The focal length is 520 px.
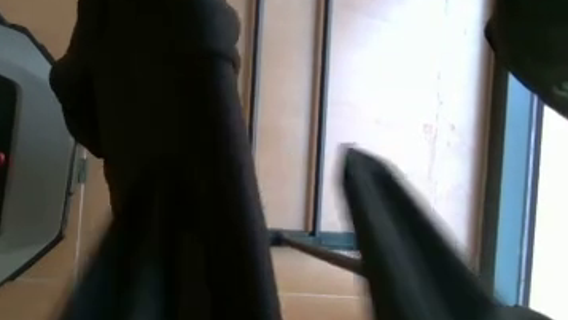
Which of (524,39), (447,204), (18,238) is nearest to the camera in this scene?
(524,39)

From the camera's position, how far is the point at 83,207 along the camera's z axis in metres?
1.051

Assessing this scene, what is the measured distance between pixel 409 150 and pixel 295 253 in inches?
14.37

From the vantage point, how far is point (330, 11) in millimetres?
1201

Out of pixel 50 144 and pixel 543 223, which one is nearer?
pixel 50 144

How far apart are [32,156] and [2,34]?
0.701ft

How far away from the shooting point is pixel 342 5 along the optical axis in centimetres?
121.6

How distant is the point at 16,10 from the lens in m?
1.056

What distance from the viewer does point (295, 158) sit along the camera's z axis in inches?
46.44

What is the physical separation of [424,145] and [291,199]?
1.131 feet

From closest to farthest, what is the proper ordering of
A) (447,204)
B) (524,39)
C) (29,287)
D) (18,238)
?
1. (524,39)
2. (18,238)
3. (29,287)
4. (447,204)

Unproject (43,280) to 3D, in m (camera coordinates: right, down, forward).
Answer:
(-0.513, 0.258, 1.026)

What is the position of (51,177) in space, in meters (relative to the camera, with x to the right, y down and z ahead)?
(-0.395, 0.030, 0.828)

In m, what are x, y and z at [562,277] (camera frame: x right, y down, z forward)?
(0.663, 0.285, 1.289)

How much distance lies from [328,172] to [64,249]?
616 mm

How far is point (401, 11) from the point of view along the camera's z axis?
1255 mm

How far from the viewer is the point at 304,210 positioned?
118.3 centimetres

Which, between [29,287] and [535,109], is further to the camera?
[535,109]

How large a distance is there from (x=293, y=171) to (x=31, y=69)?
0.597 m

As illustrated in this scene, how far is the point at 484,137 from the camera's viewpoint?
129.7 centimetres

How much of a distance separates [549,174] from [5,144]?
120.5 cm

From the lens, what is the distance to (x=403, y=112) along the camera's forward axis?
1248mm

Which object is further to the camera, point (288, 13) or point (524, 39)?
point (288, 13)
